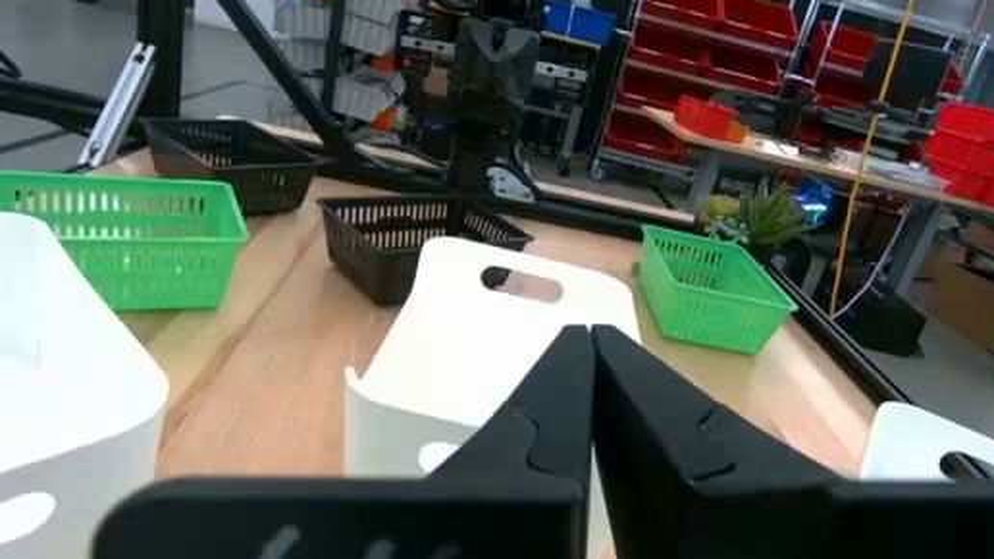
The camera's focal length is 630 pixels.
How far ahead of the fingertips is the white basket @ (37,384), measured along the gripper's pointing direction?
a. 0.174 metres
b. 0.301 metres
a
How far left or right should I steer the arm to line up with the white basket @ (37,384)?
a. left by 0.259 metres
b. right by 0.259 metres
a
